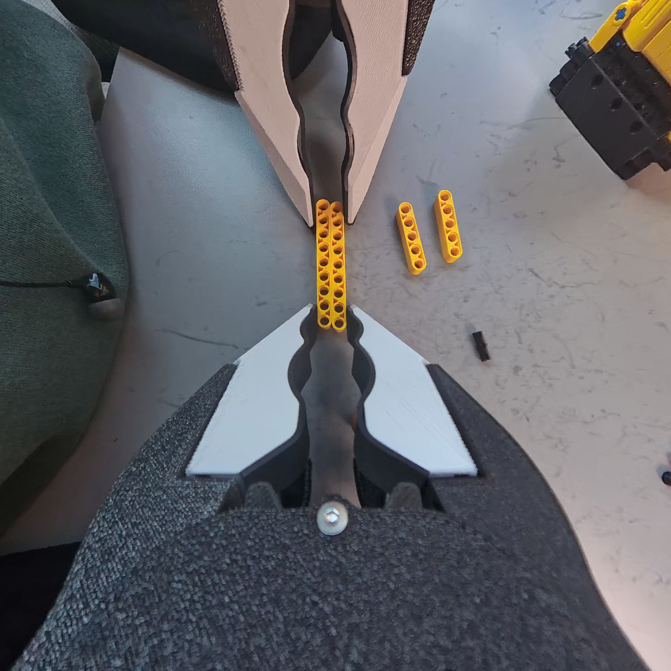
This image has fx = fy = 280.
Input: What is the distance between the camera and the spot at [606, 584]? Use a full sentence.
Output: In this image, the depth of the spot at [606, 584] is roughly 0.139 m.
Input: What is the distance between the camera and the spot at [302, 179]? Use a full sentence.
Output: In this image, the depth of the spot at [302, 179] is roughly 0.133 m.
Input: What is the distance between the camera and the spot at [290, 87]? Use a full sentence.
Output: In this image, the depth of the spot at [290, 87] is roughly 0.116 m.
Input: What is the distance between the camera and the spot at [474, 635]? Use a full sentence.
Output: In this image, the depth of the spot at [474, 635] is roughly 0.039 m.
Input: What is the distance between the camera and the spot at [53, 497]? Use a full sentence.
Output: In this image, the depth of the spot at [53, 497] is roughly 0.143 m.
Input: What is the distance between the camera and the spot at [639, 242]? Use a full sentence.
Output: In this image, the depth of the spot at [639, 242] is roughly 0.162 m.
